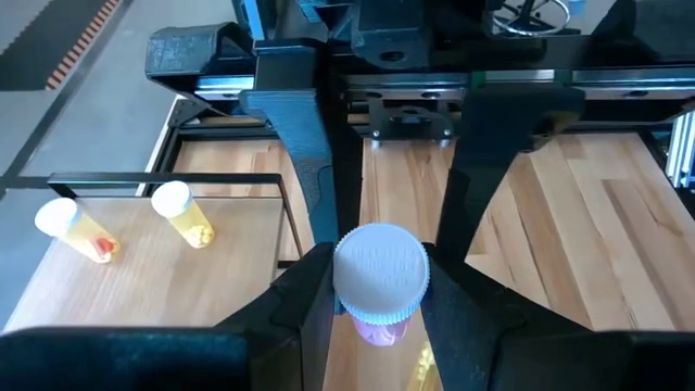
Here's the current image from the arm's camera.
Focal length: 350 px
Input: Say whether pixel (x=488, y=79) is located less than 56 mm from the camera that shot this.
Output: Nope
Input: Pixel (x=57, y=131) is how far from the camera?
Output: ~1754 mm
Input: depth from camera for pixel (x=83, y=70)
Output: ~2023 mm
